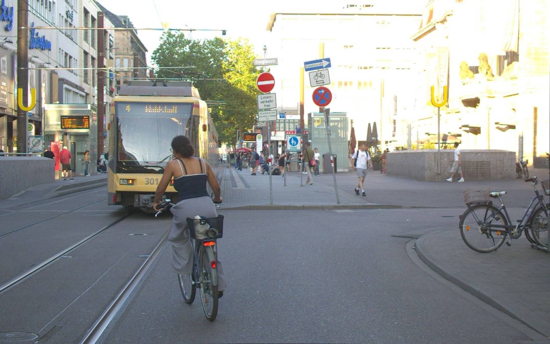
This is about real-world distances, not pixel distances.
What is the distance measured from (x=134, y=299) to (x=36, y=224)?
12.2 m

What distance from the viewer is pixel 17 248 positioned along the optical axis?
635 inches

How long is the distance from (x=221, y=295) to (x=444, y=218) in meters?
15.8

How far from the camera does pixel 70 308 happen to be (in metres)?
9.88

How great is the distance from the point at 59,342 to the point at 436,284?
17.7ft

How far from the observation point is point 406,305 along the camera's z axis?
34.1 feet

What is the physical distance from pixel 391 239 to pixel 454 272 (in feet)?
17.7

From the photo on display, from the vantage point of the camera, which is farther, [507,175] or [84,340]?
[507,175]

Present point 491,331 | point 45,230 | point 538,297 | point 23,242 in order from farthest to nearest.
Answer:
1. point 45,230
2. point 23,242
3. point 538,297
4. point 491,331

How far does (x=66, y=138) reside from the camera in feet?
177

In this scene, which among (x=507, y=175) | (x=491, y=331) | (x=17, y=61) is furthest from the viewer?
(x=17, y=61)

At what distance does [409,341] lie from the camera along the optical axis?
27.2 feet

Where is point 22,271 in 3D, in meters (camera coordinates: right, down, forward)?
(-3.32, 1.36, 12.99)

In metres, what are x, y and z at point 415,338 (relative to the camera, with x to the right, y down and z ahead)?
(1.22, 1.45, 8.43)

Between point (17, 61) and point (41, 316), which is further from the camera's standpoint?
point (17, 61)

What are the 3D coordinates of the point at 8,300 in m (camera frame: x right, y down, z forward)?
(-2.81, 1.39, 10.44)

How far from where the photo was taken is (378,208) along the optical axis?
27901mm

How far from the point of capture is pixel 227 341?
26.9ft

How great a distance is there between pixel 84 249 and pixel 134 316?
7.13 m

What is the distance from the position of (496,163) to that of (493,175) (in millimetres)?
601

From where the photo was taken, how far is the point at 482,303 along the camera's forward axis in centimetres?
1064

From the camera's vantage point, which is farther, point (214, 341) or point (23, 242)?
point (23, 242)

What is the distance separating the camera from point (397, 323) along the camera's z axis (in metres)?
9.18
